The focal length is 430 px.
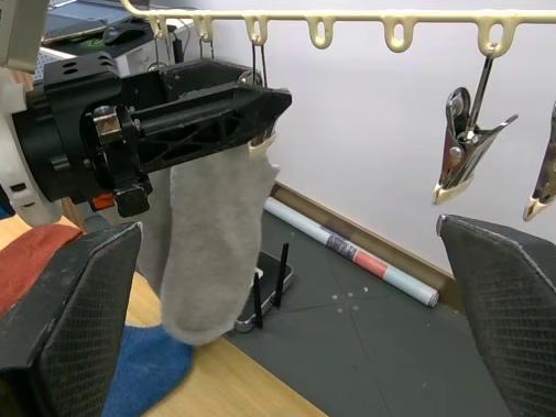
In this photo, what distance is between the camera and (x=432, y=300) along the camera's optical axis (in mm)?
1159

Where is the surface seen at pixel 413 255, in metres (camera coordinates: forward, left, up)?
(1.212, -0.371, -0.128)

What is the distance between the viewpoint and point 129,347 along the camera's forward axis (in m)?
0.363

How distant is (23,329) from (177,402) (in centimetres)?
31.1

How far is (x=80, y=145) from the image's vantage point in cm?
15.5

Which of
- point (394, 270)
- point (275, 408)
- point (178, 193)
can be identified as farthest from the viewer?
point (394, 270)

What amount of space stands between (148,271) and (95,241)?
0.805 feet

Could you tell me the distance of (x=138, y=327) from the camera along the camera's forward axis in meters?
0.374

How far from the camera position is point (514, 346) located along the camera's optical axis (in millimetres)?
80

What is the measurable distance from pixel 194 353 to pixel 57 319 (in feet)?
1.081

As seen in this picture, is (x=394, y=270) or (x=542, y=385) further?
(x=394, y=270)

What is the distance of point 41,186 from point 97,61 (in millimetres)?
54

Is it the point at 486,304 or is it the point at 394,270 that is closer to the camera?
the point at 486,304

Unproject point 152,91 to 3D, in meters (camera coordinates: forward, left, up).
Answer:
(0.198, 0.059, 0.055)

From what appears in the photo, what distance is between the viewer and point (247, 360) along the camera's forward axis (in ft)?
1.216

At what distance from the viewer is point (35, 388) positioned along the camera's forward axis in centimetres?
5.8

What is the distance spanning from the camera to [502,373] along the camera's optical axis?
0.275 feet
